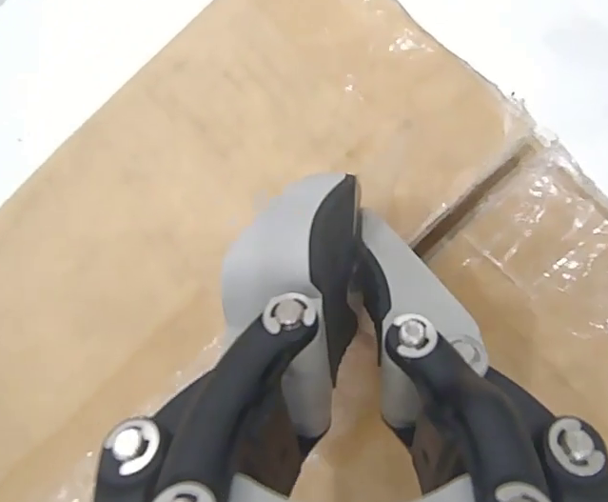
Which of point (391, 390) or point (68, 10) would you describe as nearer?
point (391, 390)

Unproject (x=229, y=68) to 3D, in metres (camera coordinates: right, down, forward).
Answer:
(-0.027, -0.065, 0.161)

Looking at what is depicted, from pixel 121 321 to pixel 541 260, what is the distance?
139 mm

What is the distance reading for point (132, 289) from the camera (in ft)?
0.544

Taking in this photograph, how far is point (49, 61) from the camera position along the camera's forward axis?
414mm

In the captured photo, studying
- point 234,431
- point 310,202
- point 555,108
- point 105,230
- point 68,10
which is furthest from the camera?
point 68,10

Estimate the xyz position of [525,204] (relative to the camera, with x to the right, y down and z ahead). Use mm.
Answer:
(65, -13, 126)

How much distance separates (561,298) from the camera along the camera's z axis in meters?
0.122

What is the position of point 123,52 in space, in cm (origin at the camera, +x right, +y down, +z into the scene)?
(-15.5, -16.9, 39.0)

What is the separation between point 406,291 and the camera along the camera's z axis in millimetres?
105

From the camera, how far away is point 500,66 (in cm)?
29.1

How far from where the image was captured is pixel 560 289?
122 mm

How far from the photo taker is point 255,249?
0.357 ft

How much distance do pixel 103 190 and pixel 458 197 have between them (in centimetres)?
12.7

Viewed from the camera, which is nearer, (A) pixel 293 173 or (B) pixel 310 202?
(B) pixel 310 202

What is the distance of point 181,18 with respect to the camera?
37.6 cm

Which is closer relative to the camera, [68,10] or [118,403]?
[118,403]

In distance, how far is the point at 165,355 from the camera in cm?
15.9

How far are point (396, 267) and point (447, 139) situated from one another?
0.049 m

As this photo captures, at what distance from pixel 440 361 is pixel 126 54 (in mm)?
399

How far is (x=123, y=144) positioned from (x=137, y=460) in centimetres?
12.5

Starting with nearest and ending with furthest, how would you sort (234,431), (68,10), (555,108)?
1. (234,431)
2. (555,108)
3. (68,10)

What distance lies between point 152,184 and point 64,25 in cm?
34.7
